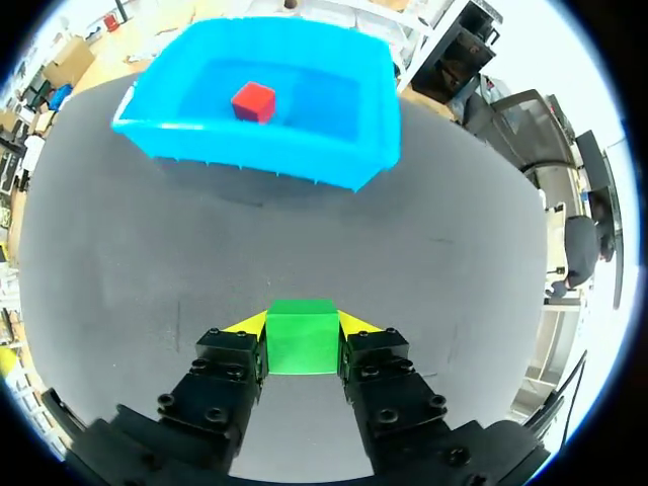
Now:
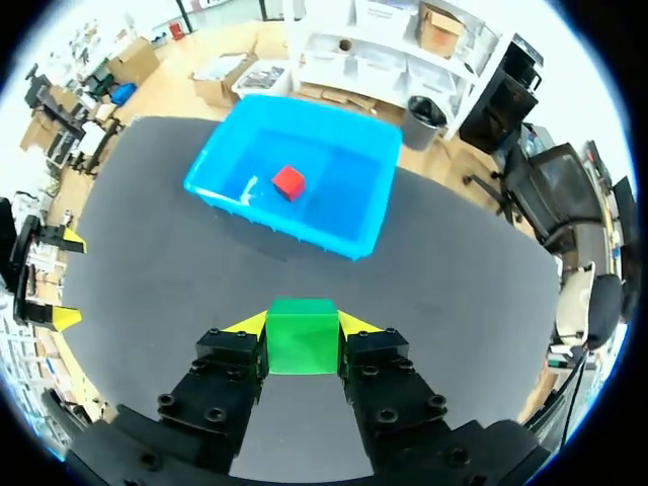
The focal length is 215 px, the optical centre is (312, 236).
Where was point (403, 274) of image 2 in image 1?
[416, 205]
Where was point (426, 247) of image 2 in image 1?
[433, 173]
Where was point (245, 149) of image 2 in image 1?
[191, 83]
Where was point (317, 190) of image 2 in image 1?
[291, 112]
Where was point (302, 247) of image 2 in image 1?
[283, 183]
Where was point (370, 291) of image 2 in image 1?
[383, 229]
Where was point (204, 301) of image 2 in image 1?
[157, 291]
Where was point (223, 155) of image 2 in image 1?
[164, 88]
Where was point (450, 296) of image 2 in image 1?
[466, 227]
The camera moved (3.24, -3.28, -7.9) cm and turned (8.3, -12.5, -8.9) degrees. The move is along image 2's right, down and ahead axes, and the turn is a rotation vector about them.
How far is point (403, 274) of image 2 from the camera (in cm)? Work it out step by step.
Same point in image 1: (416, 205)
Lens distortion: too large to triangulate
Estimated depth ~ 24.9 cm
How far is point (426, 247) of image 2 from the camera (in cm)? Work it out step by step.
Same point in image 1: (433, 173)
Lens distortion: too large to triangulate
Estimated depth ~ 25.6 cm
